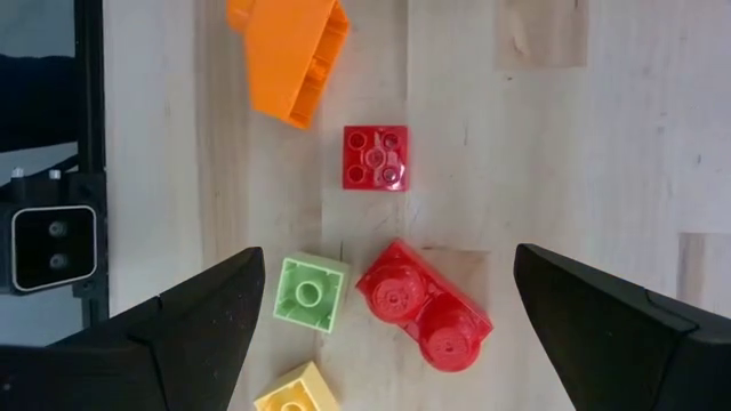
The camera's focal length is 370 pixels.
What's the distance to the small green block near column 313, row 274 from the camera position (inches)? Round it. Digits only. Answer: 7
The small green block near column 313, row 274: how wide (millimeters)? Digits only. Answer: 31
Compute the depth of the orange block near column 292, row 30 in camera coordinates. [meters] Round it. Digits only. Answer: 0.17
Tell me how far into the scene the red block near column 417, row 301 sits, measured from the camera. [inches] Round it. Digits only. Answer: 7
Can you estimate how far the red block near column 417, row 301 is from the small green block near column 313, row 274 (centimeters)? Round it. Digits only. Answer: 5
